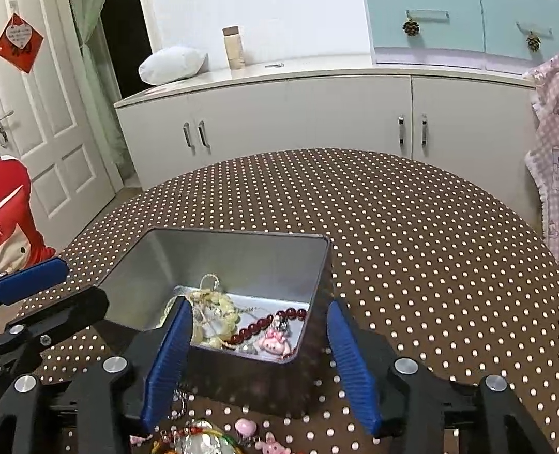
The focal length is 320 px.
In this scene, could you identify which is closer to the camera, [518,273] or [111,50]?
[518,273]

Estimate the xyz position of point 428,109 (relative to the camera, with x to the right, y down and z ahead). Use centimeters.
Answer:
(43.8, -33.6, 81.3)

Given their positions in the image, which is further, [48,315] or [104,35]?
[104,35]

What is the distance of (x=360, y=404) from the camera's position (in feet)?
0.241

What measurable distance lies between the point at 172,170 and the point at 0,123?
1.097m

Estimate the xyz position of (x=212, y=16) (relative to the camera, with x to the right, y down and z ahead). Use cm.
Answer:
(-30.4, -100.4, 125.9)

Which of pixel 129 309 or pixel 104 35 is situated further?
pixel 104 35

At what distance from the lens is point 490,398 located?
0.189ft

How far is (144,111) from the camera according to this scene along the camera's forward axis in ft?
3.704

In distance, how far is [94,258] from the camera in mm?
332

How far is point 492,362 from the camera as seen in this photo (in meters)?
0.163

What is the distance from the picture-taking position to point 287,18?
117.6cm

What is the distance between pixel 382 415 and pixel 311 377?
0.380 feet

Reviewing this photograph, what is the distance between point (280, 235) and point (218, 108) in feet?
3.114

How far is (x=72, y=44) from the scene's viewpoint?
1.597 metres

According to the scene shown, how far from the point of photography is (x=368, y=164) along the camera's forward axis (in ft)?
1.388

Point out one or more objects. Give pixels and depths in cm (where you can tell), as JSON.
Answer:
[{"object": "rectangular silver metal tin", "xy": [314, 281]}, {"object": "pale yellow bead bracelet", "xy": [215, 309]}, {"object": "brown dotted tablecloth", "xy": [440, 260], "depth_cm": 25.5}, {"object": "pink charm", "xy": [275, 343], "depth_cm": 20.8}]

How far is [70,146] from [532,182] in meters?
2.429
